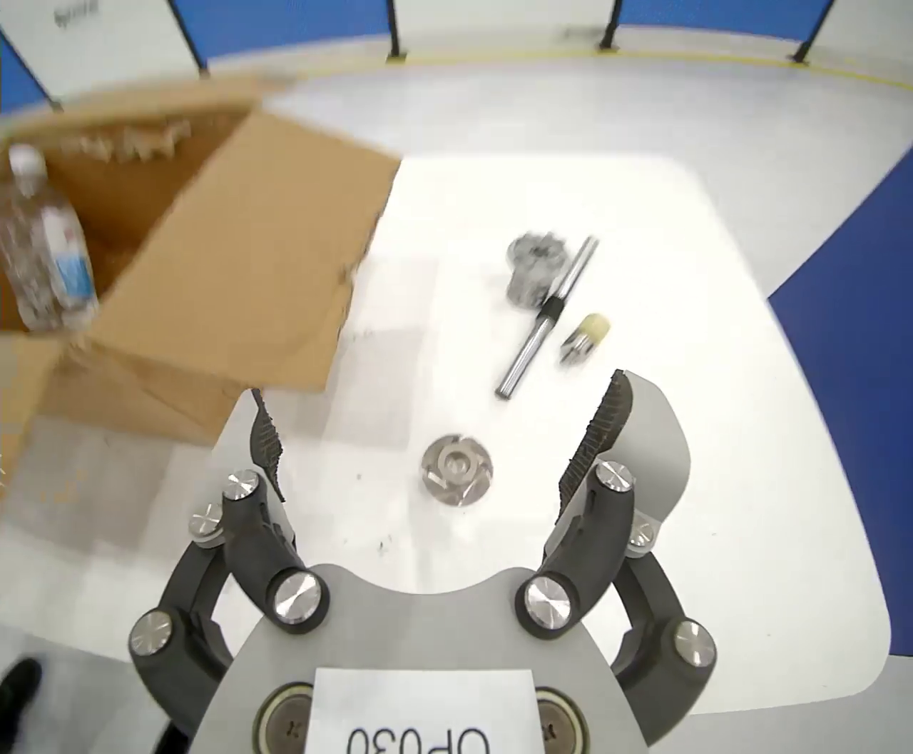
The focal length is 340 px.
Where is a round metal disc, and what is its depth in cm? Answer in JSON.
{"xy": [457, 470], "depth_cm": 27.1}
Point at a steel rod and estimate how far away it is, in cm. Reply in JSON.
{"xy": [546, 318], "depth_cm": 31.9}
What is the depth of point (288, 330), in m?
0.195
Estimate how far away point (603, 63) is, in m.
2.051
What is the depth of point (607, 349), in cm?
31.5
